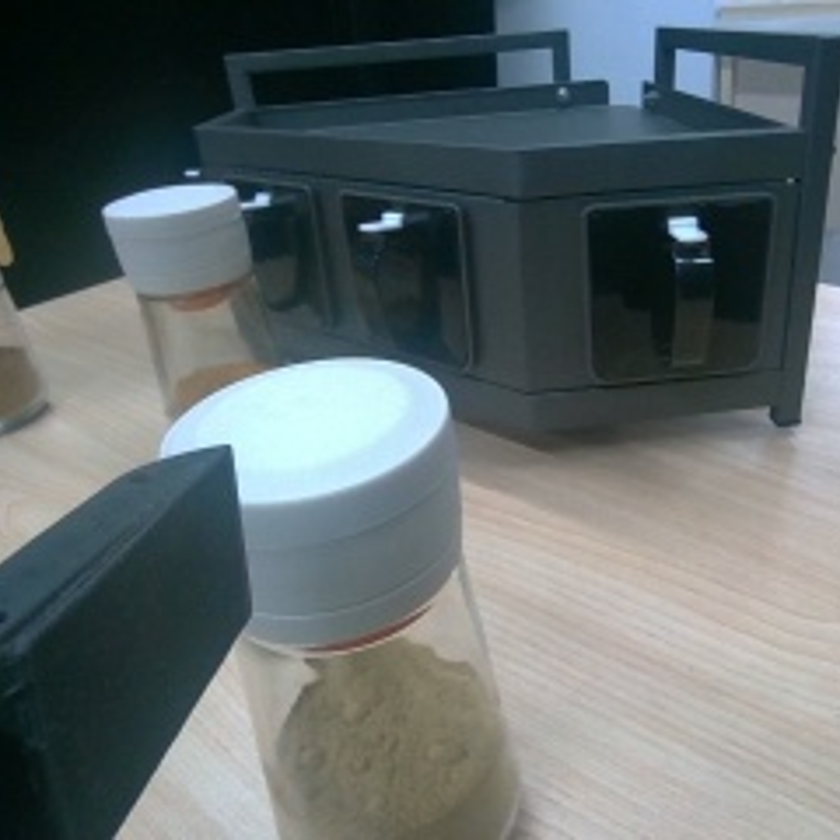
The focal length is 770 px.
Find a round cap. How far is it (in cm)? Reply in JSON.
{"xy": [176, 225], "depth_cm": 32.9}
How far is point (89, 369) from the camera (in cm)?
53.8
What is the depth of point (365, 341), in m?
0.446
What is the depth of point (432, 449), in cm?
14.6
